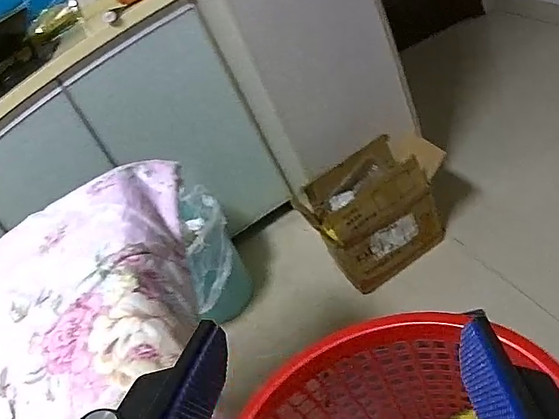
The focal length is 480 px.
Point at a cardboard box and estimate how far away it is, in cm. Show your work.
Location: (376, 218)
Endpoints: (327, 246), (441, 164)
Size in pixels = sqrt((441 - 327)^2 + (246 - 164)^2) = 140 px
Physical size: about 31.8 cm
Depth = focal length * physical size / size in pixels = 480 * 31.8 / 140 = 109.0 cm
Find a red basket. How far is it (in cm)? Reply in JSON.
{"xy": [385, 377], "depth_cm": 29.9}
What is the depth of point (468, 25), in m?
2.11
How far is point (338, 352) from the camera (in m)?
0.28
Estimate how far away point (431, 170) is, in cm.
108.1
